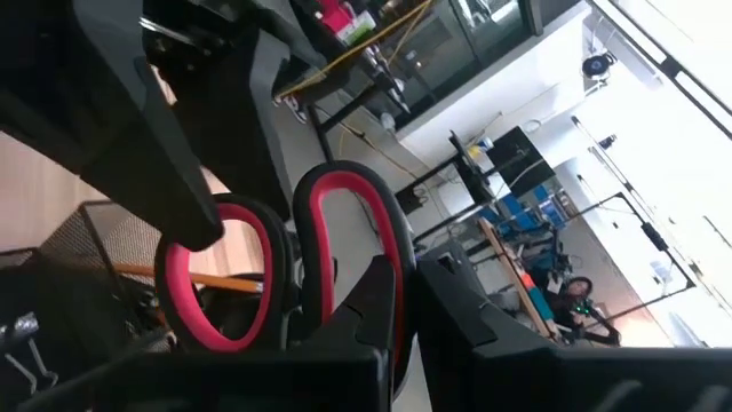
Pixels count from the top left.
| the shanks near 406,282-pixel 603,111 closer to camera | shanks near 406,282 |
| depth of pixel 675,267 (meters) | 3.11 |
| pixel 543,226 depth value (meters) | 3.55 |
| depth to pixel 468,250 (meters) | 3.14 |
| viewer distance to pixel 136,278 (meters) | 0.26 |
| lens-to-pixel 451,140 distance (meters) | 3.07 |
